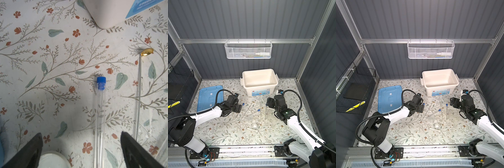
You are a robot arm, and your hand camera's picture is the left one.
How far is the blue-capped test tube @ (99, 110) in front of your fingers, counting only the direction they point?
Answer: 6.5 cm
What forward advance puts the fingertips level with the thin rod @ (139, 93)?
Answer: 7.6 cm
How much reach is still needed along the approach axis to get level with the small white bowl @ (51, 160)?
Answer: 1.9 cm
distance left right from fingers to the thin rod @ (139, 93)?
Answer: right: 10.2 cm
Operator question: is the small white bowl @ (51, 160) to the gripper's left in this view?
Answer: yes
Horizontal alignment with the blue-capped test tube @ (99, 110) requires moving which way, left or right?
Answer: right
